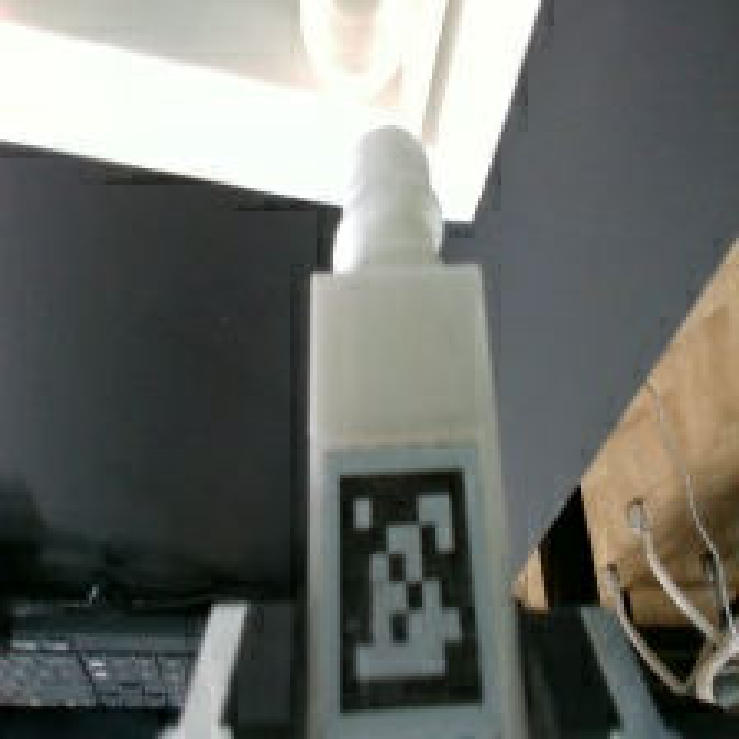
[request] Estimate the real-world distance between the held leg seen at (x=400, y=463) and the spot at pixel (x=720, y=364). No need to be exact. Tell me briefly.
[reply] That's roughly 219 cm.
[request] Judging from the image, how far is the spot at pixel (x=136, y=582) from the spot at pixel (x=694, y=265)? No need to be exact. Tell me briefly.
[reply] 40 cm or so.
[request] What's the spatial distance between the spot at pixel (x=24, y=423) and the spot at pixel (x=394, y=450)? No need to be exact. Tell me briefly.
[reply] 30 cm
